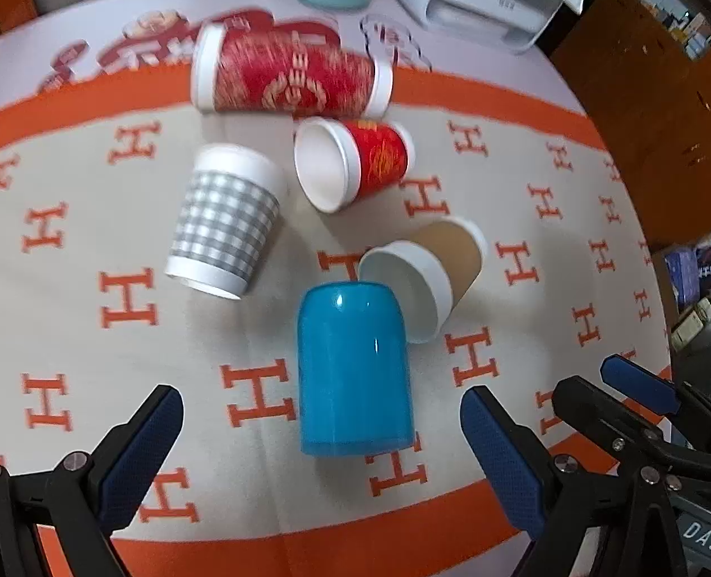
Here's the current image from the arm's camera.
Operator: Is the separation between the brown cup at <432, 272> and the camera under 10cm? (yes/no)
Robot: No.
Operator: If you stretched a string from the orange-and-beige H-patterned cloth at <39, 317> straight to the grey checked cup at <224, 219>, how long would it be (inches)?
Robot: 7.1in.
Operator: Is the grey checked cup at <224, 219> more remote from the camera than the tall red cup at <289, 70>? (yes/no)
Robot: No.
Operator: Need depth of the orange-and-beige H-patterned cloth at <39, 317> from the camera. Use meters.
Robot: 0.184m.
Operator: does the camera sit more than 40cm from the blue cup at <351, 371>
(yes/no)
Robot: No.
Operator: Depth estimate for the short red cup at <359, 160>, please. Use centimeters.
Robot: 22.6cm.
